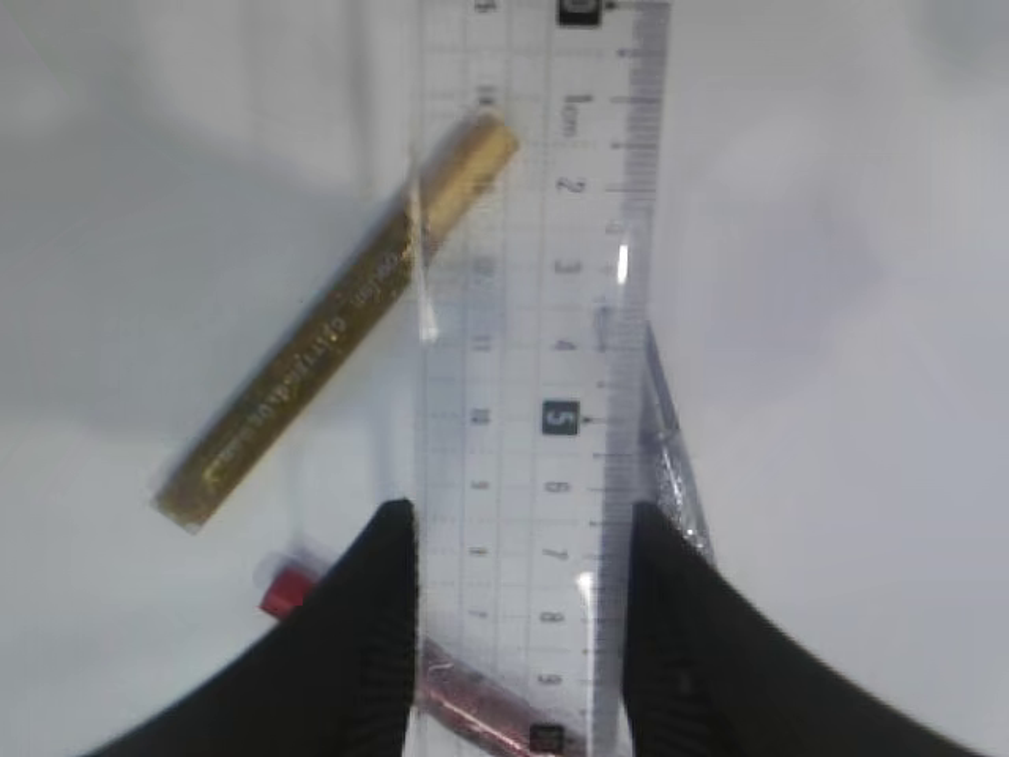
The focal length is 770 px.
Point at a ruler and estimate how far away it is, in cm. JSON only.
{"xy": [533, 292], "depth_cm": 10.6}
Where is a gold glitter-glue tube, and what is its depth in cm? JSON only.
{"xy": [363, 295], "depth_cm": 19.3}
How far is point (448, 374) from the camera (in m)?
0.111
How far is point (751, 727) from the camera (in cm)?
6.5
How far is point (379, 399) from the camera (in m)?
0.209
